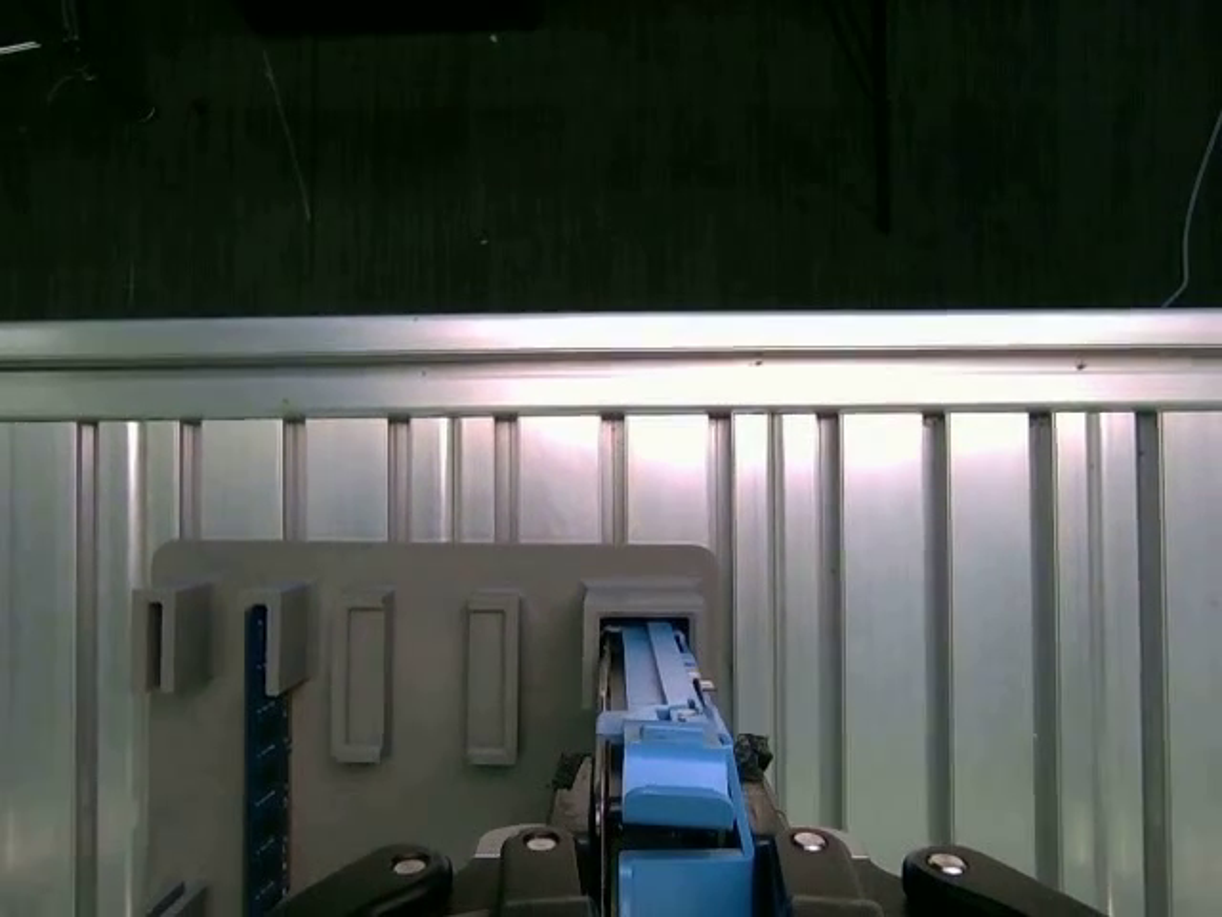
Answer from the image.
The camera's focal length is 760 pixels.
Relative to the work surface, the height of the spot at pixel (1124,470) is 0 cm.
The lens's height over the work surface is 28 cm.
